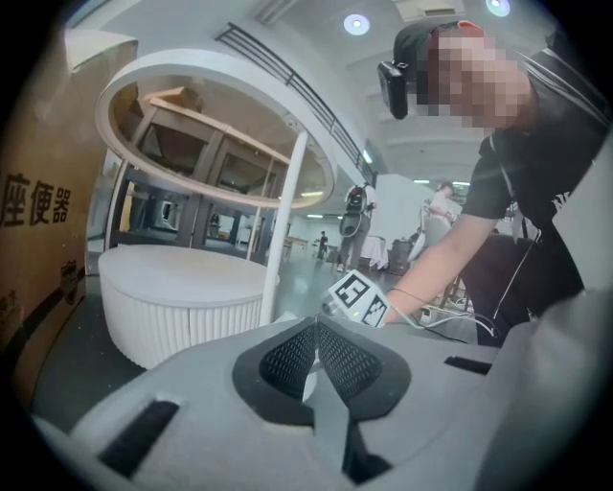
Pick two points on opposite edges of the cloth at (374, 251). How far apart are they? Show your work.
Real size: about 48.7 cm
Edges: (374, 236), (374, 265)
Apparent size = 265 - 236 = 29 px
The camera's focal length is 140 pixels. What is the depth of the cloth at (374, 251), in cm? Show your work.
Distance = focal length * real size / apparent size = 140 * 48.7 / 29 = 235.1 cm
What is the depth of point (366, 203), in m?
2.183
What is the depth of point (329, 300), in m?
0.235
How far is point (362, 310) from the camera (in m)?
0.193
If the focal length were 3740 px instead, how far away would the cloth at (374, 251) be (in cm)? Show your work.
Distance = focal length * real size / apparent size = 3740 * 48.7 / 29 = 6280.6 cm
